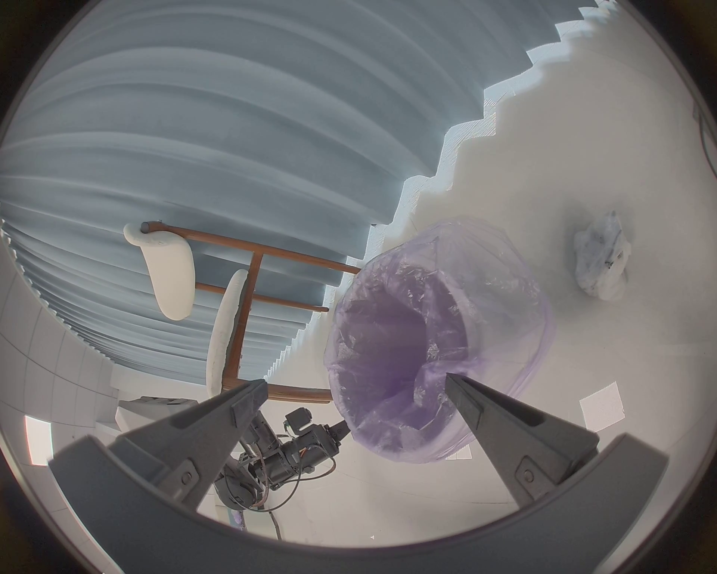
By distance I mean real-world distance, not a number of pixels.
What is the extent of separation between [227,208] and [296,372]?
3.508 feet

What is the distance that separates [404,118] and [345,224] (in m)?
0.38

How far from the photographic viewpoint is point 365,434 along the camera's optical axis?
0.19 metres

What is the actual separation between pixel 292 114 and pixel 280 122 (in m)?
0.04

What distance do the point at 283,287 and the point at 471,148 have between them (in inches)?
34.54

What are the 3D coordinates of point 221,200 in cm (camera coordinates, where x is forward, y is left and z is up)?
(45.9, 39.4, 24.6)

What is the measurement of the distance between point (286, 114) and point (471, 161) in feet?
1.60

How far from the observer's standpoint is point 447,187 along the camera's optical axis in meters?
0.47

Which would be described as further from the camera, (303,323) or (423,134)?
(303,323)

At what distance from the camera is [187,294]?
1.892 feet

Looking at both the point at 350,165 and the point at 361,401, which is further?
the point at 350,165

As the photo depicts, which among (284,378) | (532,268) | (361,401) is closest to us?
(361,401)

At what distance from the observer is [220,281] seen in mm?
709

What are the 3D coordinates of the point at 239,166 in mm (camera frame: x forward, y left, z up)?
(388, 294, 298)

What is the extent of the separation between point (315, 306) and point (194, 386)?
140.71 inches

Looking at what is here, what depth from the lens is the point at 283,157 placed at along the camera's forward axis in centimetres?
40.4

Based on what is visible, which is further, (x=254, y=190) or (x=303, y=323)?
(x=303, y=323)

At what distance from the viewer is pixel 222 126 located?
31.4cm

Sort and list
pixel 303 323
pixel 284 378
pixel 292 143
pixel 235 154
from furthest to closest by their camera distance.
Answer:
pixel 284 378 → pixel 303 323 → pixel 292 143 → pixel 235 154

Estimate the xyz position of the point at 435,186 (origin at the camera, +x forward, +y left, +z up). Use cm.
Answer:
(51.3, -22.9, 29.5)

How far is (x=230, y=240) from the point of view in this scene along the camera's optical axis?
0.49 meters

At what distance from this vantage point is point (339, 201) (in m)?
0.52

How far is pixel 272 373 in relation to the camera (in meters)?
1.82
